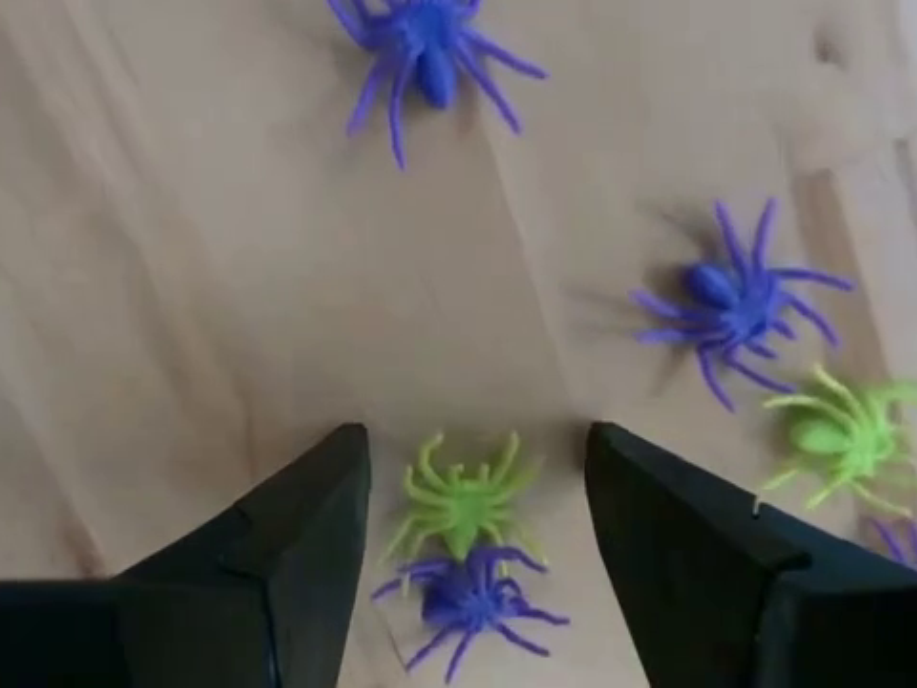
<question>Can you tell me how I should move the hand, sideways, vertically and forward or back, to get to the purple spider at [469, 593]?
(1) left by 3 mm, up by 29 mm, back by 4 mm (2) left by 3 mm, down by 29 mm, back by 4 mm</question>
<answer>2</answer>
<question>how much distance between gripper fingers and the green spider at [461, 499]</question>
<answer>10 mm</answer>
